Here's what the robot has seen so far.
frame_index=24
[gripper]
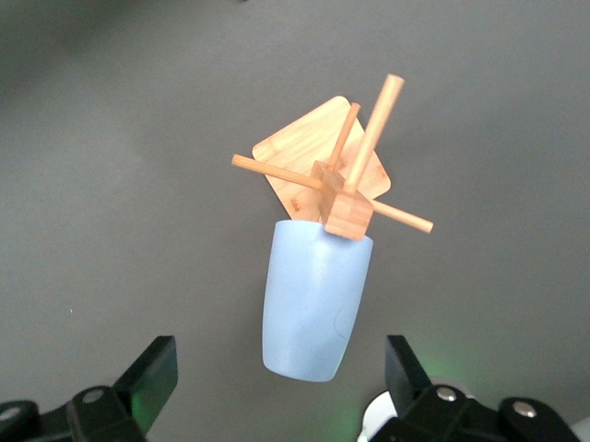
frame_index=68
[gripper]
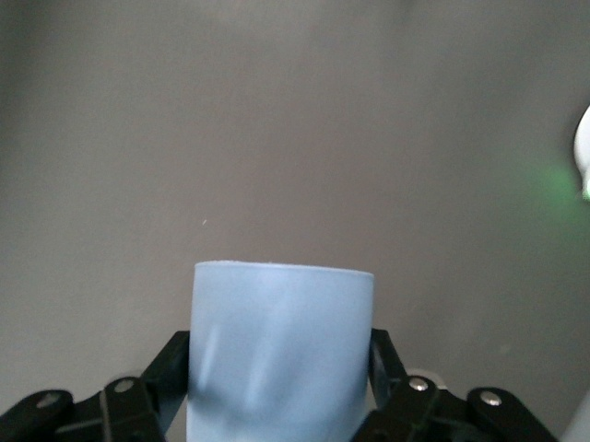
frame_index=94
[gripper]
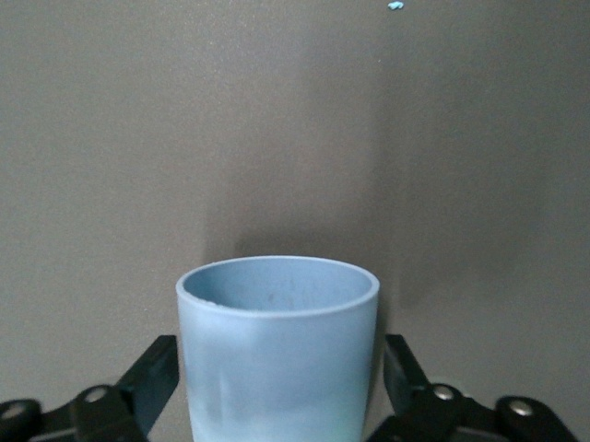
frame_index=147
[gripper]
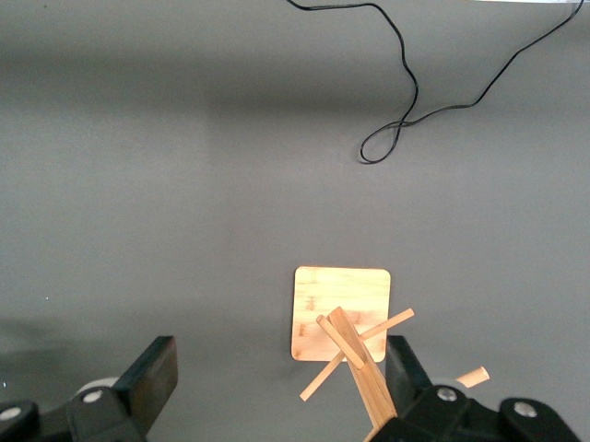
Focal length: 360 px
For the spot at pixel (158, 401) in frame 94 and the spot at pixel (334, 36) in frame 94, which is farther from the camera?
the spot at pixel (334, 36) in frame 94

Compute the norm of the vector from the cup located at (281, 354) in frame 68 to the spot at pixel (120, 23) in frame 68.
about 52.8 cm

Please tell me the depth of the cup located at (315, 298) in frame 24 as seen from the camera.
about 23.7 cm

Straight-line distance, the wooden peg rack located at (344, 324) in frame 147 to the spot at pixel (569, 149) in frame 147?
about 50.2 cm

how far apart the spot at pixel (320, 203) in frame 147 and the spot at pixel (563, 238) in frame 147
about 43.8 cm

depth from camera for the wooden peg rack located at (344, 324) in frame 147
about 52.2 cm

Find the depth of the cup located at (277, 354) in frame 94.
about 11.8 cm

